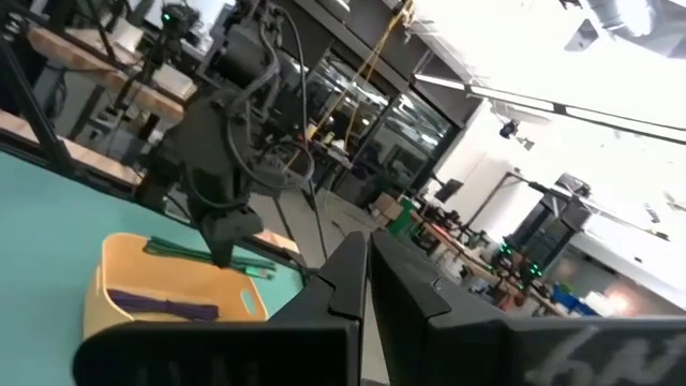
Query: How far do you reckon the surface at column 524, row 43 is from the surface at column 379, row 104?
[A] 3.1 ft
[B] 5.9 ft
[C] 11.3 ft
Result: [B] 5.9 ft
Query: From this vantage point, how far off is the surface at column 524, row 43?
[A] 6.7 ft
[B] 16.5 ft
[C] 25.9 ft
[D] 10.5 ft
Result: [D] 10.5 ft
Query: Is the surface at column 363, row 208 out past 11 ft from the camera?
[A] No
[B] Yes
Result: [B] Yes
